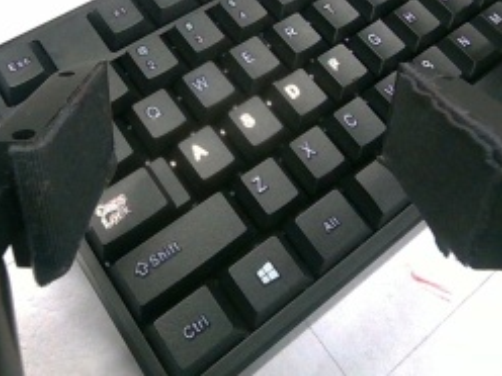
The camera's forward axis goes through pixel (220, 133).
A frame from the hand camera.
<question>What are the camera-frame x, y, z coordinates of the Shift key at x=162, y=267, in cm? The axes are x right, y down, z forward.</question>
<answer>[-1.6, 3.6, 11.9]</answer>
